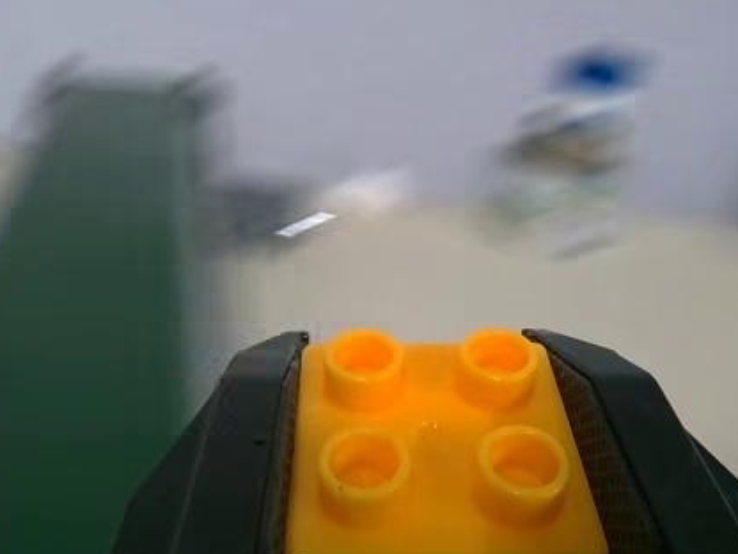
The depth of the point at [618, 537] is 6.5 cm.
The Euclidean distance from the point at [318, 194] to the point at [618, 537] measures 48.6 cm.
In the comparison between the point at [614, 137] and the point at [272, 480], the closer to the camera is the point at [272, 480].
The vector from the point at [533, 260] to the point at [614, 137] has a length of 10.2 cm.
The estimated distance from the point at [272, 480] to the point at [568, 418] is 3.4 cm.
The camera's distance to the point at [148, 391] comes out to 19.3 cm.
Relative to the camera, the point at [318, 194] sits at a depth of 53.9 cm.
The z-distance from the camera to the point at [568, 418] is 7.8 cm.
